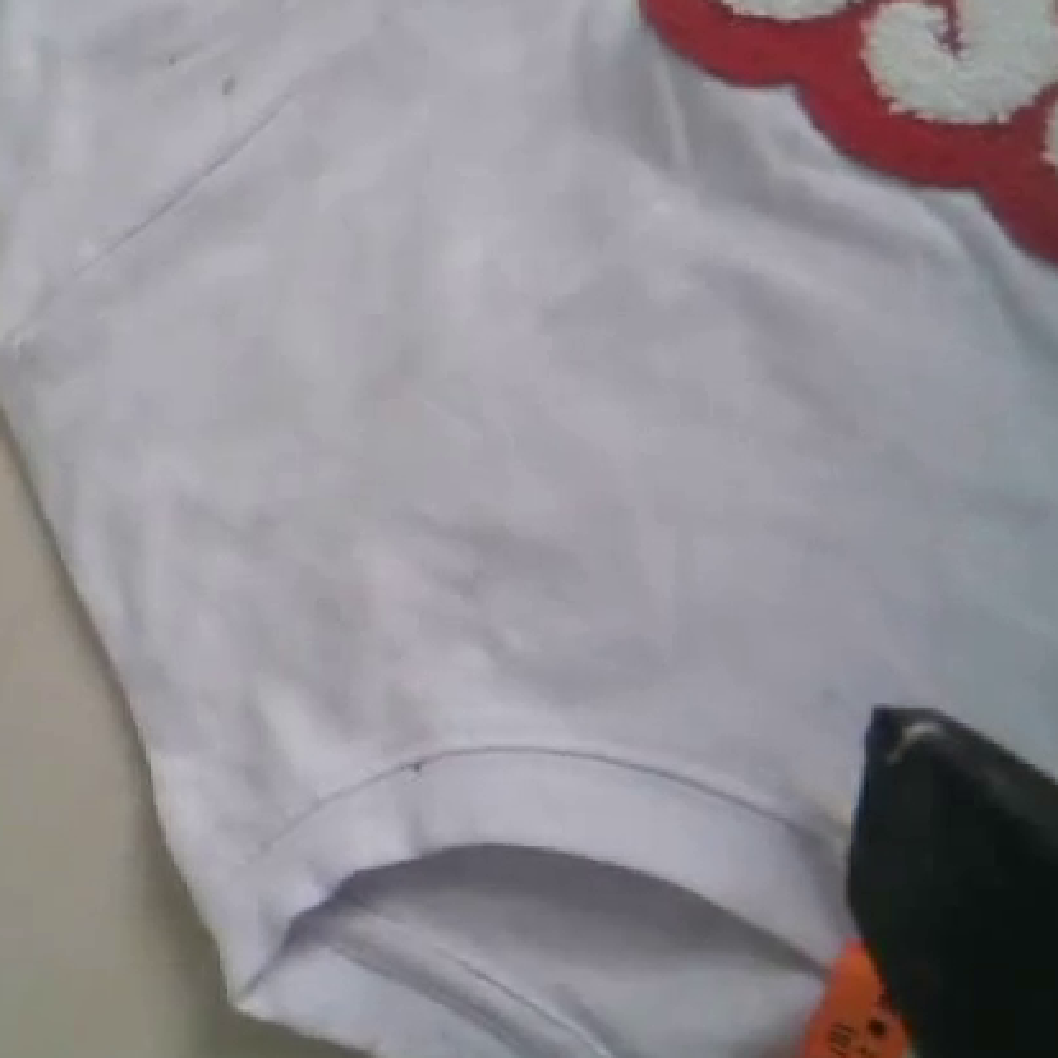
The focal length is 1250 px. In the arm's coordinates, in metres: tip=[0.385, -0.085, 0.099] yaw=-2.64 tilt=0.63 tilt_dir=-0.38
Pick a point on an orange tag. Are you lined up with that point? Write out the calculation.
Orange tag: at (852, 1056)
Where the gripper would land if lowered straight down: (648, 706)
Offset right in the picture ≈ 0.034 m
Offset up in the picture ≈ -0.051 m
Picture right, in the arm's axes = (cos(yaw), sin(yaw)) = (cos(-2.64), sin(-2.64)) = (-0.877, -0.481)
Picture up, in the arm's axes = (-sin(yaw), cos(yaw)) = (0.481, -0.877)
Move = offset right × picture right + offset up × picture up = 0.034 × (-0.877, -0.481) + (-0.051) × (0.481, -0.877) = (-0.054, 0.028) m
Target = tip + move = (0.385, -0.085) + (-0.054, 0.028) = (0.331, -0.057) m
Length of the move = √((-0.054)² + 0.028²) = 0.061 m
Lined up (within 0.02 m)? 0.061 ≥ 0.02, so no
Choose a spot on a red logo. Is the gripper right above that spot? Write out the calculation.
Red logo: at (987, 47)
Where the gripper would land if lowered straight down: (648, 706)
Offset right in the picture ≈ 0.061 m
Offset up in the picture ≈ 0.116 m
Picture right, in the arm's axes = (cos(yaw), sin(yaw)) = (cos(-2.64), sin(-2.64)) = (-0.877, -0.481)
Picture up, in the arm's axes = (-sin(yaw), cos(yaw)) = (0.481, -0.877)
Move = offset right × picture right + offset up × picture up = 0.061 × (-0.877, -0.481) + 0.116 × (0.481, -0.877) = (0.002, -0.131) m
Target = tip + move = (0.385, -0.085) + (0.002, -0.131) = (0.387, -0.216) m
Length of the move = √(0.002² + (-0.131)²) = 0.131 m
Lined up (within 0.02 m)? 0.131 ≥ 0.02, so no
